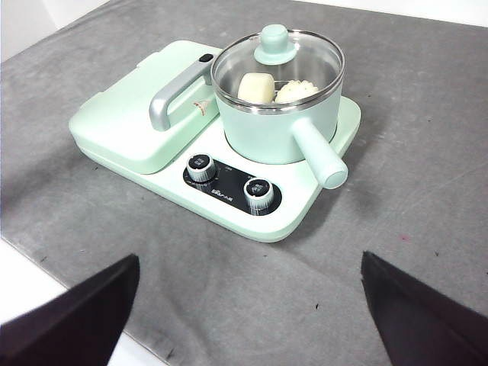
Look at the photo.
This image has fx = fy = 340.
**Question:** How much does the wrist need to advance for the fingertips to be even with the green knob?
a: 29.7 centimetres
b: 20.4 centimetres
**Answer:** a

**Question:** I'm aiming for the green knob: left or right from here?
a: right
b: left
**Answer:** a

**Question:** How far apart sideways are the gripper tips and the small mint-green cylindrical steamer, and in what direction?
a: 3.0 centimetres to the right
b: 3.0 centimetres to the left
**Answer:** a

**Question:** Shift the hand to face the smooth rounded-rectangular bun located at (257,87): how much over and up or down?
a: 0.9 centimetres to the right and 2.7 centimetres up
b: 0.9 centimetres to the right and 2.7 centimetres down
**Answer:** a

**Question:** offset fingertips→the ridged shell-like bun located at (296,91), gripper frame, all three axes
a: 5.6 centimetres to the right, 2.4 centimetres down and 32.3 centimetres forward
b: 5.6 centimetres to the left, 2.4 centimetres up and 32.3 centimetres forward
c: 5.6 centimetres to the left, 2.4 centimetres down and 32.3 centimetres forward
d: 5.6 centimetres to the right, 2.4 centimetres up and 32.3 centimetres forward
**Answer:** d

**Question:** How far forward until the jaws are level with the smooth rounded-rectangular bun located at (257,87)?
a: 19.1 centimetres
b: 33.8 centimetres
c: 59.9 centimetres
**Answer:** b

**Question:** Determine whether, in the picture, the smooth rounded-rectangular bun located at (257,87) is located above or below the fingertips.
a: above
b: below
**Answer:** a

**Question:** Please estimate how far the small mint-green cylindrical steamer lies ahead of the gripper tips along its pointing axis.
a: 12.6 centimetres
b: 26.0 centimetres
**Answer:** b

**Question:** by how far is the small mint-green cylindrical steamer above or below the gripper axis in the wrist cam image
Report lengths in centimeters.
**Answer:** 1.5 centimetres up

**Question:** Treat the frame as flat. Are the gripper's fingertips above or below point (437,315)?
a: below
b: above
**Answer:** b

